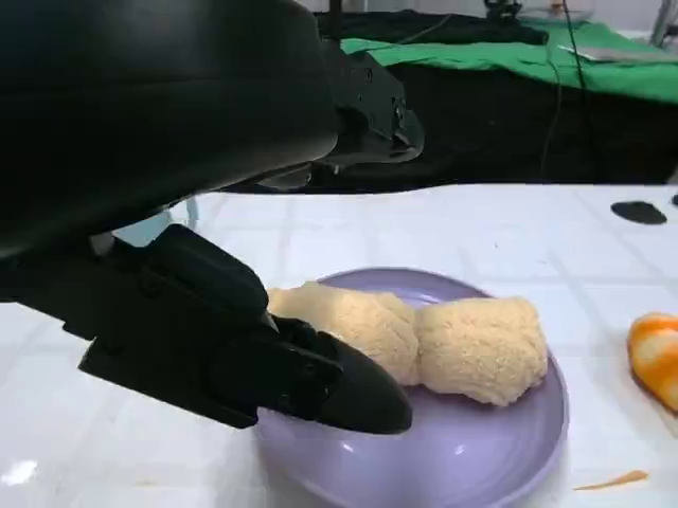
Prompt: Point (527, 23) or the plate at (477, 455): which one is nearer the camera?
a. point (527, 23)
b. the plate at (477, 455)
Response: b

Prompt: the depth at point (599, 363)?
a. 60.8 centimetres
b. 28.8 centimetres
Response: b

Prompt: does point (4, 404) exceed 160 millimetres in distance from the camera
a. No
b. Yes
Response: b

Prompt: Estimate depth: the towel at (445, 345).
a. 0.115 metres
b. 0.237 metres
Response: b

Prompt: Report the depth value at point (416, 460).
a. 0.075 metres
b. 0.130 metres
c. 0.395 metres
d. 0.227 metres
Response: d

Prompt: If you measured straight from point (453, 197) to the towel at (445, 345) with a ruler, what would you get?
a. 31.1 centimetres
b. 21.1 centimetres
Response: a

